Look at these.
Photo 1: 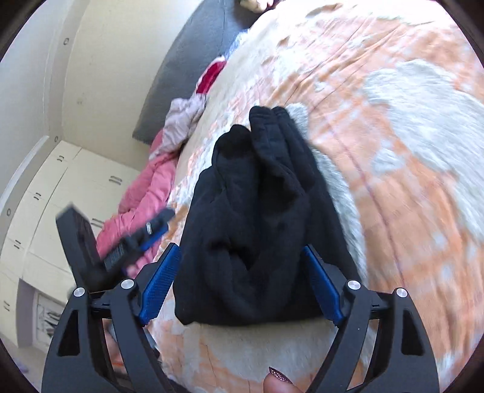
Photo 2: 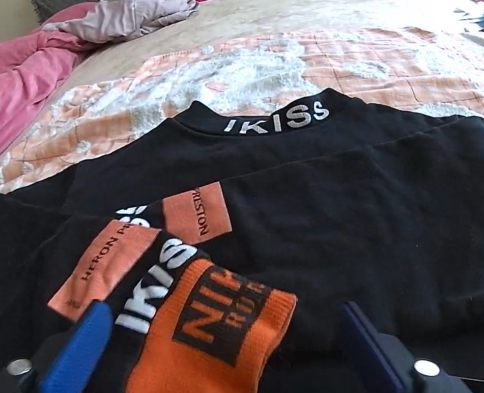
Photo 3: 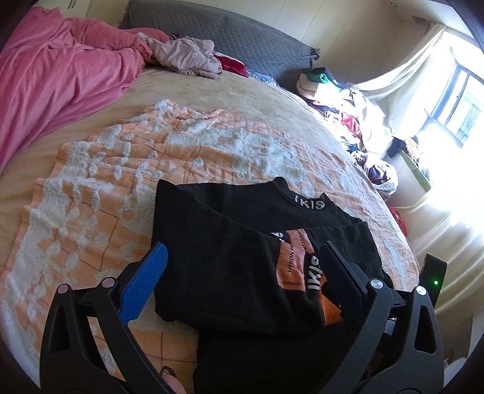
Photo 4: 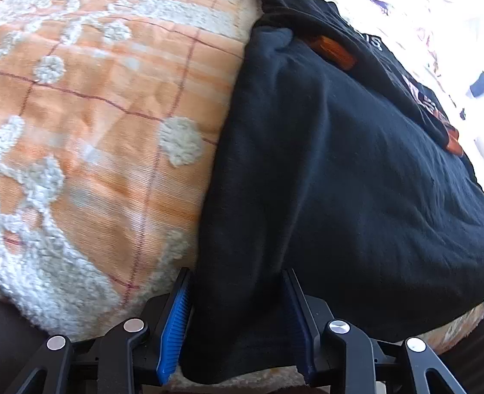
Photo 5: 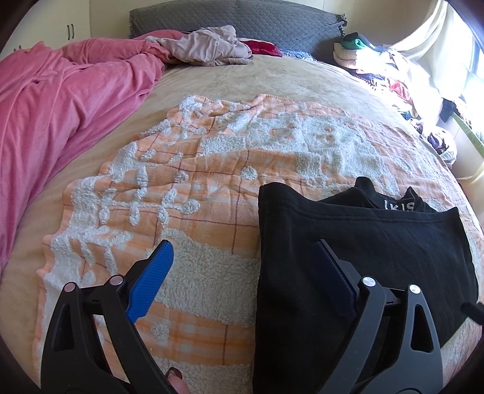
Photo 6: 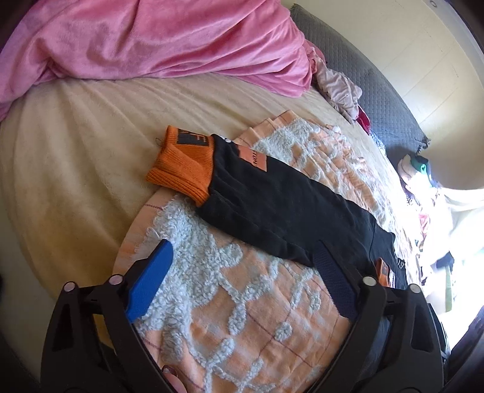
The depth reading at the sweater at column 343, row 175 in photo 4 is 14 cm.
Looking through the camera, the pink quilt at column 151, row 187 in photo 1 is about 95 cm away.
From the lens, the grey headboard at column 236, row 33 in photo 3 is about 136 cm away.
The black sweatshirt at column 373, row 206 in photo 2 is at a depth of 18 cm.
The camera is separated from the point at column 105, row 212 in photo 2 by 21 cm.
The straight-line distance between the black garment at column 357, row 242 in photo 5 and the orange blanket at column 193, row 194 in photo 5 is 19 cm.
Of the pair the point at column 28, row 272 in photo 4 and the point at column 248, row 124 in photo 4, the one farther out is the point at column 248, row 124 in photo 4.
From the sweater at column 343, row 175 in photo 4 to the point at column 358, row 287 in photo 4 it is 6 cm.
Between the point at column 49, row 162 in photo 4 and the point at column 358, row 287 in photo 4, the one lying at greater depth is the point at column 358, row 287 in photo 4.
